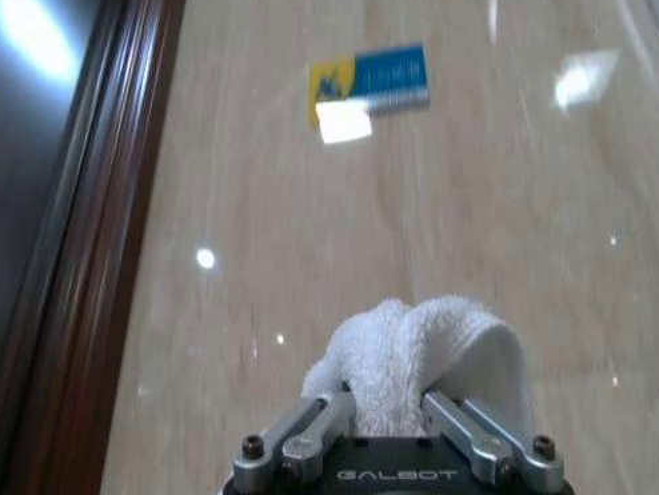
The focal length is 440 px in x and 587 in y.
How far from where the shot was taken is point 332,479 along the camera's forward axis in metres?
0.126

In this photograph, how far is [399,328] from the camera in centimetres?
18.0

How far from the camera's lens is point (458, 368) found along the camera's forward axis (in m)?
0.174

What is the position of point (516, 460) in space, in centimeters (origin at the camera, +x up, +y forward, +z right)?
(-4.9, 12.7, 5.7)

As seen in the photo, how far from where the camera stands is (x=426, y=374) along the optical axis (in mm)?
170

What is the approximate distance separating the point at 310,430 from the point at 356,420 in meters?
0.033

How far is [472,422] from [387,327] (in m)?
0.050

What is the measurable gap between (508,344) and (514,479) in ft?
0.207

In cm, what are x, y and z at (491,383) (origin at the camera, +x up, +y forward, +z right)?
(-4.4, 18.0, 6.9)

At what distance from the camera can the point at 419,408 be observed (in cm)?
16.4

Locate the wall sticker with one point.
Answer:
(370, 82)

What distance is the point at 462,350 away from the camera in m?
0.173

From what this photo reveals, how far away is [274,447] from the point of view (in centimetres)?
13.2

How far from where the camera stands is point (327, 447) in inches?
5.45
